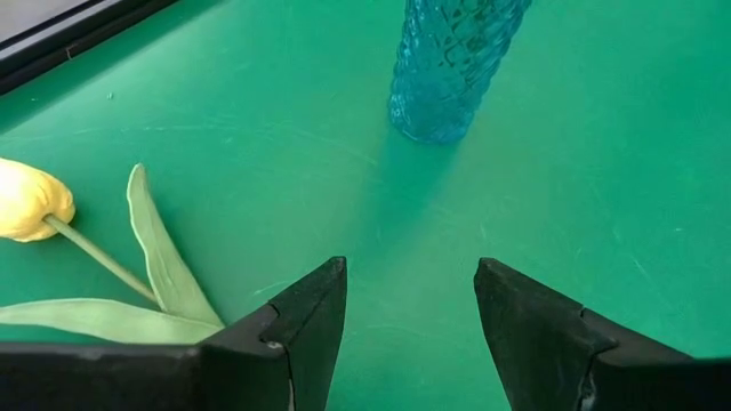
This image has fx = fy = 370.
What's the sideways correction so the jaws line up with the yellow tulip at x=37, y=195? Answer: left: 15.4 centimetres
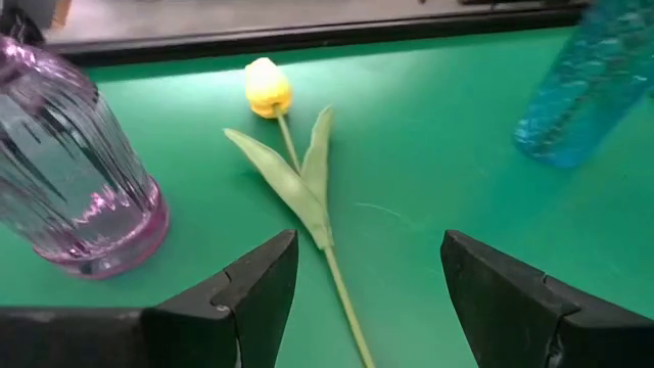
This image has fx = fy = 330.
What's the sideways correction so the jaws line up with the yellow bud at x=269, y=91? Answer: left: 5.5 centimetres
